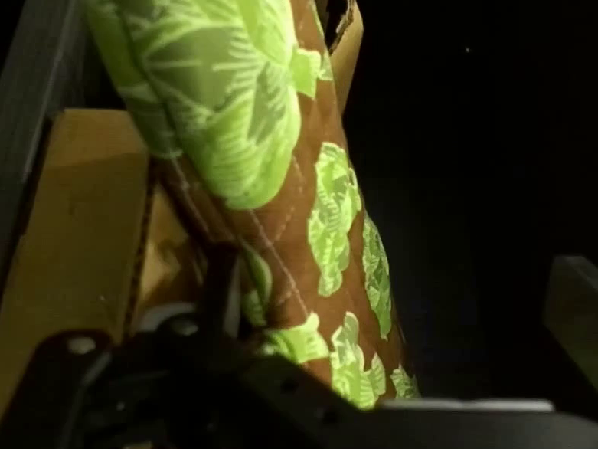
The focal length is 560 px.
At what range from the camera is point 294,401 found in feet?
0.281

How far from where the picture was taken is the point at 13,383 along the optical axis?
0.655 feet

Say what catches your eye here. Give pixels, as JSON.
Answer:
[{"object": "brown quilted mitt", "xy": [293, 186]}, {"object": "cardboard box", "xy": [79, 201]}]

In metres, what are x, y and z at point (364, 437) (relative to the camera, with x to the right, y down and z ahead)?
(0.009, 0.029, 0.077)

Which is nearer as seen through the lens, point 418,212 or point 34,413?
point 34,413

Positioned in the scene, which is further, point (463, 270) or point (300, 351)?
point (463, 270)

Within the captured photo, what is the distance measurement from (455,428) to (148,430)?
0.062 m

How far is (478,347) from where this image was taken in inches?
24.15

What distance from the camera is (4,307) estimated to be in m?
0.217

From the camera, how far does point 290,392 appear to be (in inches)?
3.48

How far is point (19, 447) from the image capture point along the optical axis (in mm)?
81

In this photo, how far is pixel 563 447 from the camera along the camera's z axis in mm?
87

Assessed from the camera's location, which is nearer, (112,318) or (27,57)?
(112,318)

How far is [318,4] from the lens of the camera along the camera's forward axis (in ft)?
1.059

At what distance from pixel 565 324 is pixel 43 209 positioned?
0.639ft

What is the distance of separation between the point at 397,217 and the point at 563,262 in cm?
52.2

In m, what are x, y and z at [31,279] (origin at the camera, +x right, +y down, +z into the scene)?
(-0.103, 0.021, 0.216)

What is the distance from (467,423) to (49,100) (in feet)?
0.835
